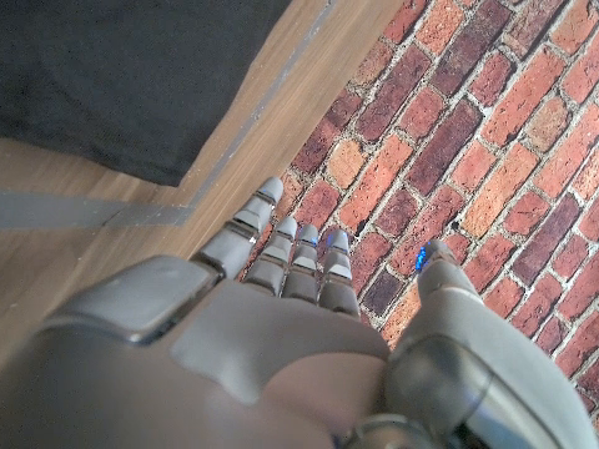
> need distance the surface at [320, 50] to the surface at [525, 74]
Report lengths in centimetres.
45.8
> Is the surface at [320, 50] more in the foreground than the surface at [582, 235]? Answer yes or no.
yes
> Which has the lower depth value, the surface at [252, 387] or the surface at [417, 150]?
surface at [252, 387]
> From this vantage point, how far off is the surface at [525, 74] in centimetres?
49.4
